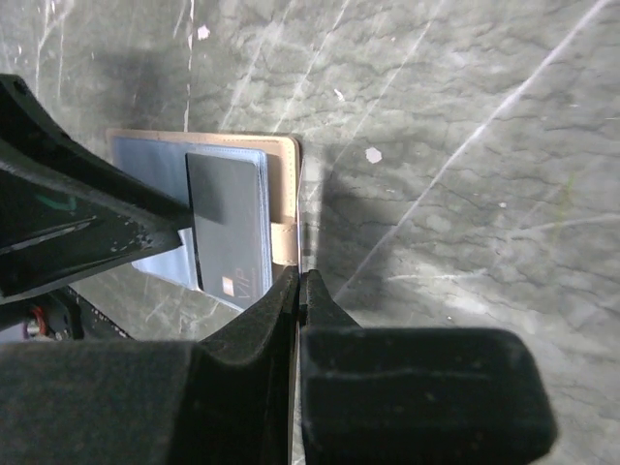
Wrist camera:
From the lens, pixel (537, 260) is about 14.2 cm away.
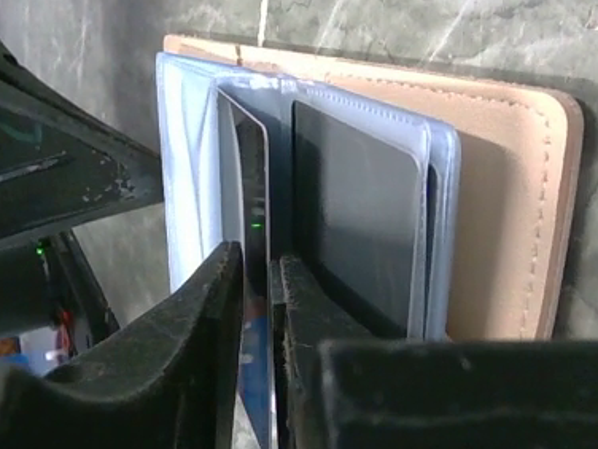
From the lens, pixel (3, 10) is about 53.3 cm away.
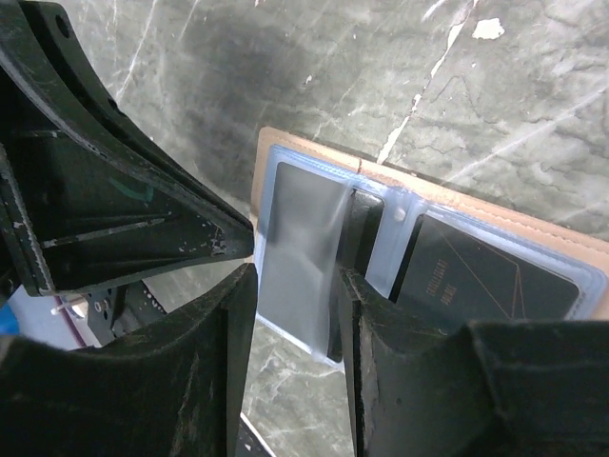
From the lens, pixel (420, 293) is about 14.5 cm away.
